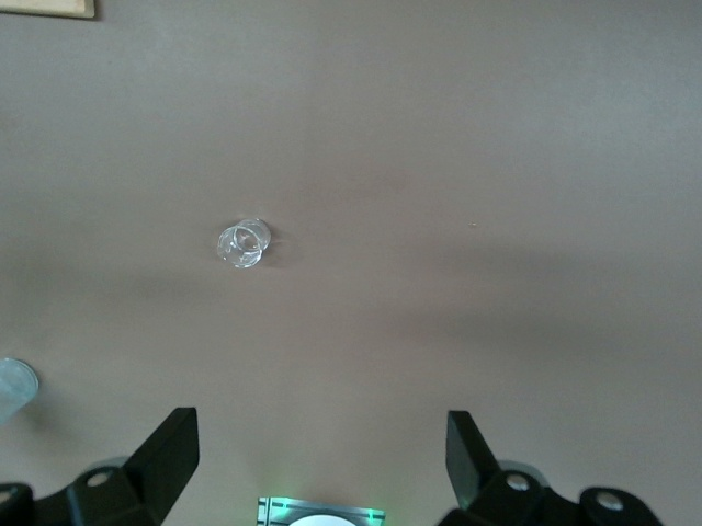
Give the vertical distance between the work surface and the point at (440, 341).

Its height is 0 mm.

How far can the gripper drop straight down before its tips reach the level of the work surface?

The drop is 376 mm.

